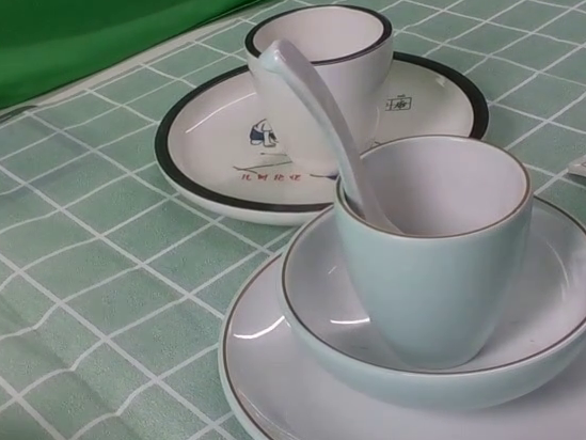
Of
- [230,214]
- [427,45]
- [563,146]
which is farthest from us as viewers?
[427,45]

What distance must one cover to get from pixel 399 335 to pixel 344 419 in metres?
0.039

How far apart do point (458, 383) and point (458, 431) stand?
0.042m

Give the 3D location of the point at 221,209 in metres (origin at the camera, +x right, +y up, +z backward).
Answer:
(-0.037, 0.005, -0.493)

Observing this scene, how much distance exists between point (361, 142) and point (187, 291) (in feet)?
0.420

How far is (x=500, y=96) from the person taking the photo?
60.1 cm

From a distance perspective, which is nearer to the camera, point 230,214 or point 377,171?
point 377,171

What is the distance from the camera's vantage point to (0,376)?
434mm

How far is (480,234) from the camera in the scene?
33.4cm

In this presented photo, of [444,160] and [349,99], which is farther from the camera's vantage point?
[349,99]

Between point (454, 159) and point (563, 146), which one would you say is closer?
point (454, 159)

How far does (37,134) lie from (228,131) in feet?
0.438

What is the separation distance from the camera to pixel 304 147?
521 millimetres

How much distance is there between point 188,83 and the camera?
66.5 centimetres

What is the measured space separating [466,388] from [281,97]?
0.215m

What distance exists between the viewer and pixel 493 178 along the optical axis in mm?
376

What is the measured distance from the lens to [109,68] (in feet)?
2.291

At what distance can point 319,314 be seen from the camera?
15.33 inches

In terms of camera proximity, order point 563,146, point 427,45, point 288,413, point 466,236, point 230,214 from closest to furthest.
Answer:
point 466,236 → point 288,413 → point 230,214 → point 563,146 → point 427,45

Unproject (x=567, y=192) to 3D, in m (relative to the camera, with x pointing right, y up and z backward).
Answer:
(0.145, 0.014, -0.507)

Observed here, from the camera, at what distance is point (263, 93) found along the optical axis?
0.507 m

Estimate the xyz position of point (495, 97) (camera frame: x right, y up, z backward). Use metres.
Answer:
(0.127, 0.077, -0.602)

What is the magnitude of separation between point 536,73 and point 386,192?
27.3cm
